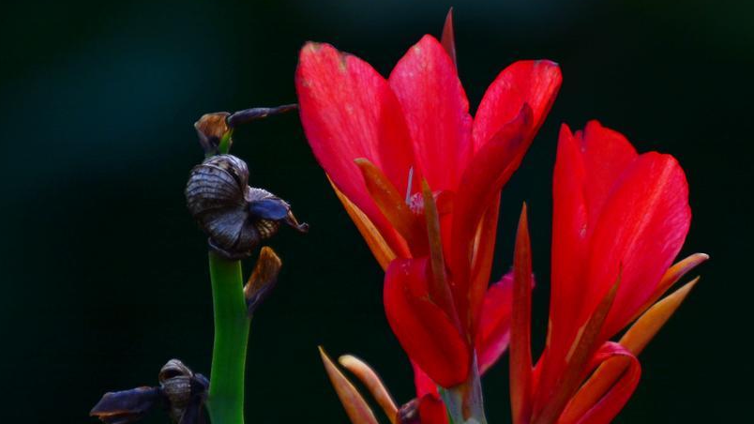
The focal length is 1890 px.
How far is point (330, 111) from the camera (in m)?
0.386
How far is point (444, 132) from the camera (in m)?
0.393
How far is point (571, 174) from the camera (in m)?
0.389
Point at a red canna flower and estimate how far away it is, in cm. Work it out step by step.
Location: (421, 172)
Edges: (399, 60), (468, 377)
Apparent size = sqrt((468 - 399)**2 + (377 - 60)**2) = 324 px
Real size ~ 6.7 cm
Depth = focal length * real size / apparent size = 1890 * 6.7 / 324 = 39.1 cm
